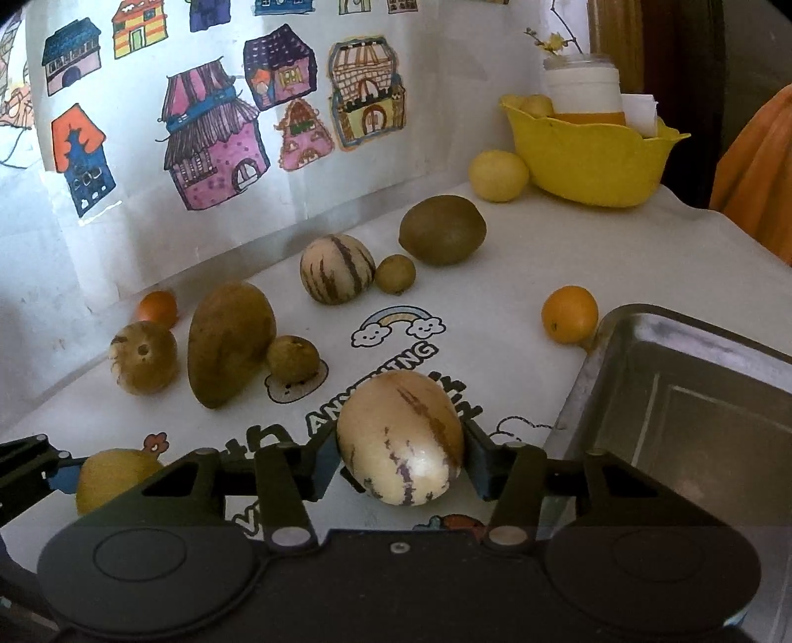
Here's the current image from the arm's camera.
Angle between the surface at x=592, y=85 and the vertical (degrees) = 4
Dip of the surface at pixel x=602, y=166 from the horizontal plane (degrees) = 74
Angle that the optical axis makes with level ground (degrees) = 40
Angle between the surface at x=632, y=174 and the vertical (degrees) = 13
